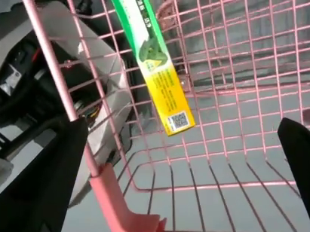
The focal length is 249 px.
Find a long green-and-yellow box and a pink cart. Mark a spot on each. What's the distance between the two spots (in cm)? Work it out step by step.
Long green-and-yellow box: at (158, 71), depth ≈ 25.0 cm
Pink cart: at (120, 218), depth ≈ 24.1 cm
Offset across the image ≈ 15.0 cm
Depth offset = 25.0 - 24.1 = 0.9 cm
Total distance = √(offset across the image² + depth offset²) = √(15.0² + 0.9²) = 15.0 cm
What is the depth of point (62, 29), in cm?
67.7
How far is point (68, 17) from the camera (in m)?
0.664
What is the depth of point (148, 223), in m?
0.251
